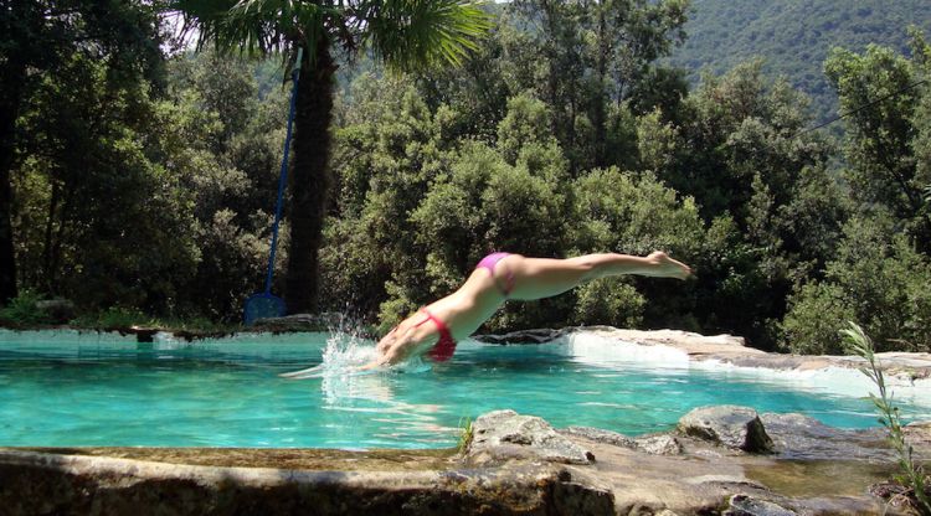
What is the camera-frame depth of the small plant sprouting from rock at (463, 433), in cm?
410.2
